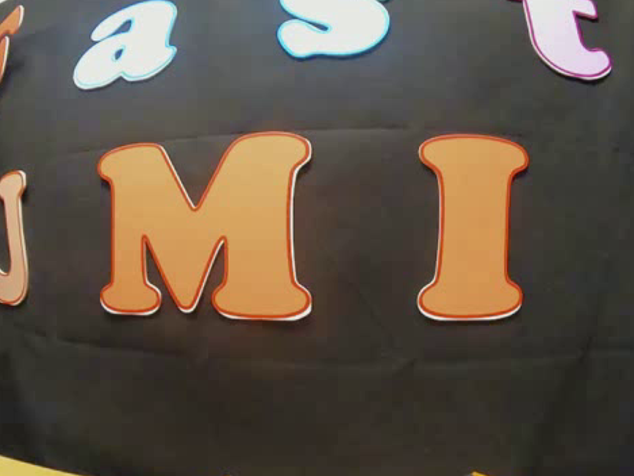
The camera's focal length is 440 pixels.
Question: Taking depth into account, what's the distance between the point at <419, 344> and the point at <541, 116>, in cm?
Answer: About 45.3 cm

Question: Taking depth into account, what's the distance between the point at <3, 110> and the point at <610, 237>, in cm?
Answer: About 125.4 cm

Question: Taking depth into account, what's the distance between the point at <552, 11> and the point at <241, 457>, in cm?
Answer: About 105.0 cm

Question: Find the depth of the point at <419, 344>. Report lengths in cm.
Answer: About 61.6 cm

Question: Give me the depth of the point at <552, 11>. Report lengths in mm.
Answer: About 596 mm

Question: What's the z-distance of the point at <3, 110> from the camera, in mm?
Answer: About 768 mm

